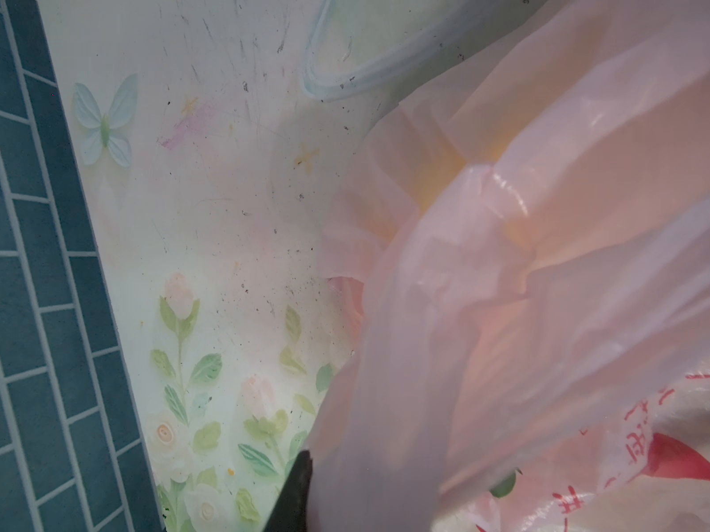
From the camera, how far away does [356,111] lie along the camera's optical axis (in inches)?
9.60

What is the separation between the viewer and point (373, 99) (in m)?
0.240

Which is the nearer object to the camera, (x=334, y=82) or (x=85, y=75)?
(x=334, y=82)

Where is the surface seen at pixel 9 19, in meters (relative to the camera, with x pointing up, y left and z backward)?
(0.288, 0.431, -0.370)

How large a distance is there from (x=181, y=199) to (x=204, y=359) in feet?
0.519

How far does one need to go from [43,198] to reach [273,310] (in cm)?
34.4

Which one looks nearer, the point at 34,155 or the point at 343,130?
the point at 343,130

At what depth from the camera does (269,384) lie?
0.918ft

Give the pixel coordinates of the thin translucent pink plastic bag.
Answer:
(543, 299)

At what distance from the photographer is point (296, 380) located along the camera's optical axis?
271mm

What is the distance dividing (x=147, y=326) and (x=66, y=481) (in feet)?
0.656

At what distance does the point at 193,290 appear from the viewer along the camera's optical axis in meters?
0.304

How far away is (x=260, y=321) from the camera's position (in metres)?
0.280

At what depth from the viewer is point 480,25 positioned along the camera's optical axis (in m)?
0.215

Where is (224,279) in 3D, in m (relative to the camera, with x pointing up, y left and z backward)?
(-0.013, 0.132, -0.290)

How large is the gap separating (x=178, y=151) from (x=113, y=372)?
300 mm

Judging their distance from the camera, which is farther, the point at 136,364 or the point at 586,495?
the point at 136,364

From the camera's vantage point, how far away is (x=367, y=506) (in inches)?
2.64
